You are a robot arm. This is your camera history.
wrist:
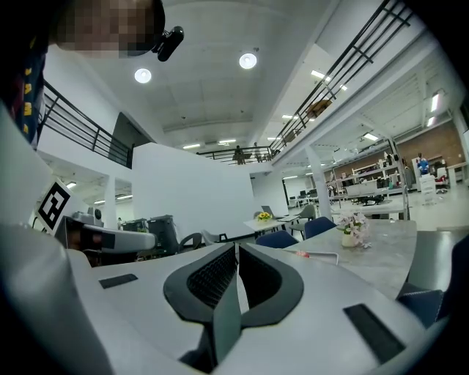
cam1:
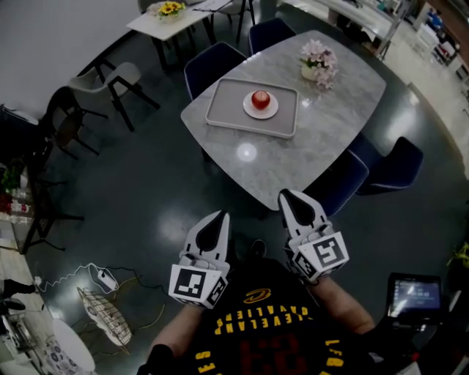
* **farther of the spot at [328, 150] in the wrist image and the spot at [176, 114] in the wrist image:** The spot at [176, 114] in the wrist image
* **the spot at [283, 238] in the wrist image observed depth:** 0.81 metres
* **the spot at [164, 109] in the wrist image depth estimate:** 4.05 metres
